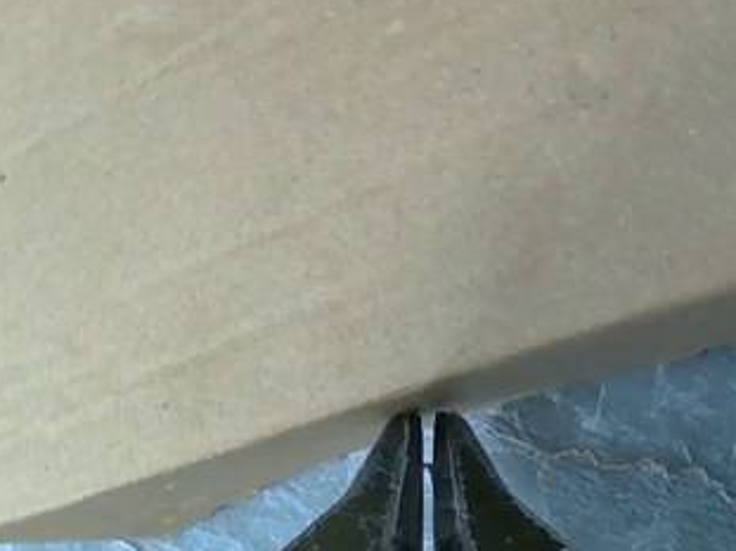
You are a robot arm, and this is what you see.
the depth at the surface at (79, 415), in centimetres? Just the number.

14.2

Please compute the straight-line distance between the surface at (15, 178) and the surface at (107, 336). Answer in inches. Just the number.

1.2

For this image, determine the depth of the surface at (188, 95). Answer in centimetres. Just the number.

13.1

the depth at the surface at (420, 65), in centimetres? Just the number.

11.4

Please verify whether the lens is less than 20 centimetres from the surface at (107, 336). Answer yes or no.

yes

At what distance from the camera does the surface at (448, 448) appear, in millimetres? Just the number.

124

